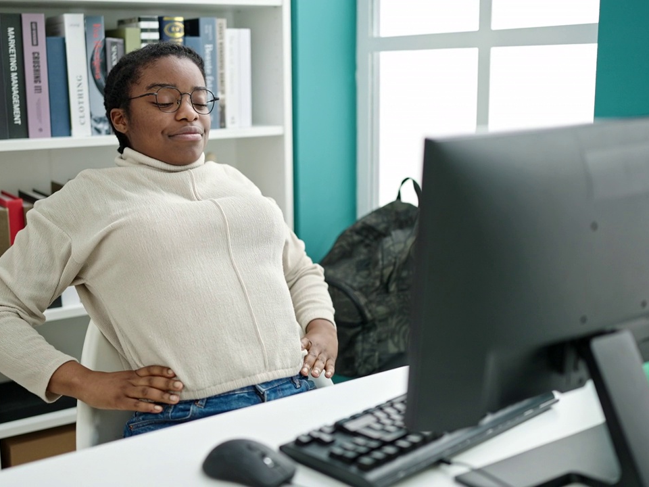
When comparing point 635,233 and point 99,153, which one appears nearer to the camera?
point 635,233

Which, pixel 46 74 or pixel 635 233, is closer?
pixel 635 233

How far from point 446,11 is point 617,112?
0.86 meters

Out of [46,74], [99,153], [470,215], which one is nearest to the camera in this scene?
[470,215]

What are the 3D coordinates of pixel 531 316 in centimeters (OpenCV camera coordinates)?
(22, 8, 84)

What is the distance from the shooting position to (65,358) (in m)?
1.36

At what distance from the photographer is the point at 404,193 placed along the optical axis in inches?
102

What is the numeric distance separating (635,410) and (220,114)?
1.76m

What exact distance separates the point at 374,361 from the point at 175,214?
3.14 feet

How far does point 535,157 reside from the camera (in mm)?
816

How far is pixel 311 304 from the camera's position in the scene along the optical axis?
165 cm

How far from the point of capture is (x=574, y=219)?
2.78 ft

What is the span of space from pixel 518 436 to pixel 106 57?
1.64 metres

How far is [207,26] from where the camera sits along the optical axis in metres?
2.33

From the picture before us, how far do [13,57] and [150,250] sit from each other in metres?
0.97

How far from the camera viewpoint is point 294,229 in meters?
2.65

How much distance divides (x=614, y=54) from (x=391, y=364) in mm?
1022

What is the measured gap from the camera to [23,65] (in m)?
2.07

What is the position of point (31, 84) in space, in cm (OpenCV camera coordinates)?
(-79, -43, 209)

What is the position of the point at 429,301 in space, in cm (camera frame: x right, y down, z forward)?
(10, 6, 79)

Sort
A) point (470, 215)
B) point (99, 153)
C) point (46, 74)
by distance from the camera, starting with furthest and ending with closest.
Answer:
point (99, 153) > point (46, 74) > point (470, 215)

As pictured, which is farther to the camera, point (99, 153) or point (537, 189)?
point (99, 153)

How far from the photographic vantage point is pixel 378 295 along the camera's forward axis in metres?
2.26
